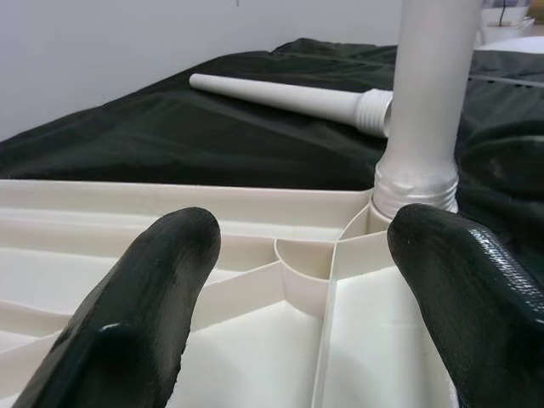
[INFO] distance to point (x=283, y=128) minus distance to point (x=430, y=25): 9.6 inches
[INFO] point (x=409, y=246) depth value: 3.6 inches
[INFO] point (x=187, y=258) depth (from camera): 3.1 inches
